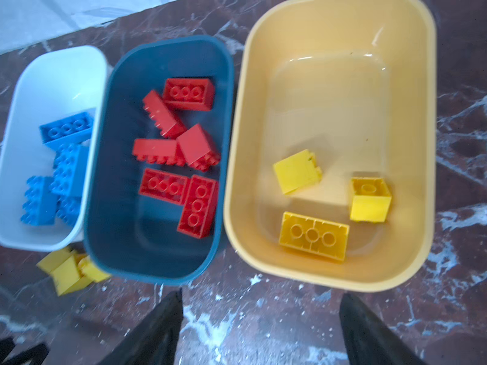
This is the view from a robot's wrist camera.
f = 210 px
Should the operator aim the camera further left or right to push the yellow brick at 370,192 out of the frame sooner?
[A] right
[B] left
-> [B]
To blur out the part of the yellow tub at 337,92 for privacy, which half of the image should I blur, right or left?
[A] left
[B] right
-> [B]
